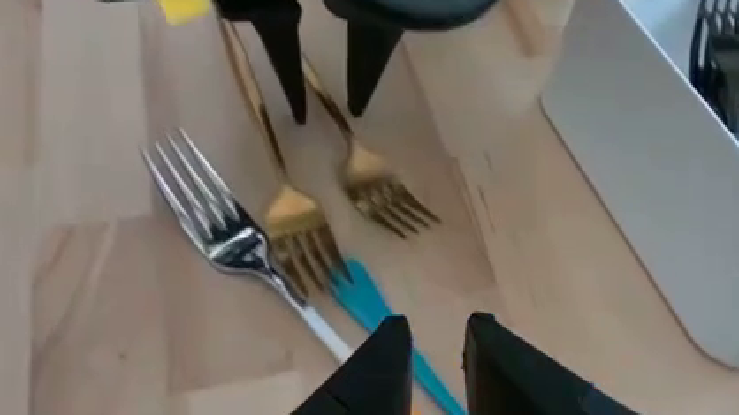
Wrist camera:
whats the distance to the gold handle at (237,55) from the gripper fingers Answer: That's about 235 mm.
Quick sanity check: is the plain silver fork at (221,228) closer than 80 mm to the end effector tips? Answer: Nope.
distance gripper fingertips→the gold fork at (379,193)? Answer: 163 mm in a straight line.
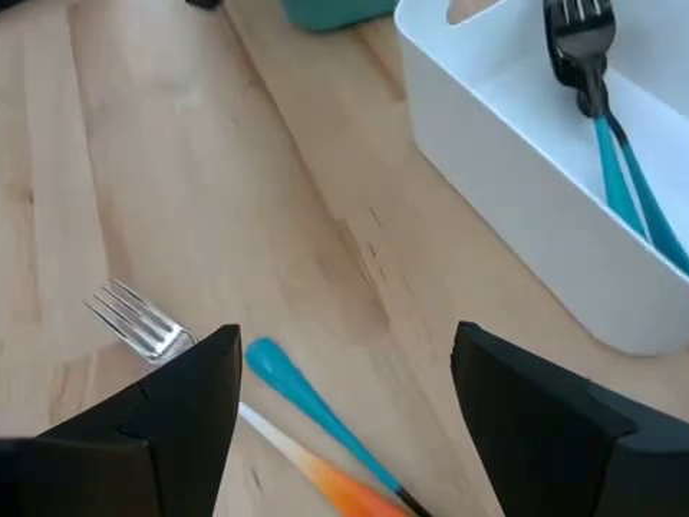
whats the distance to the silver fork from the gripper fingers Answer: That's about 172 mm.
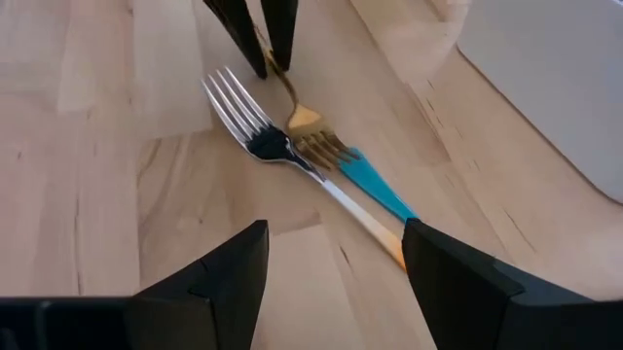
whats the distance to the gold fork at (318,144) from the gripper fingers Answer: That's about 93 mm.
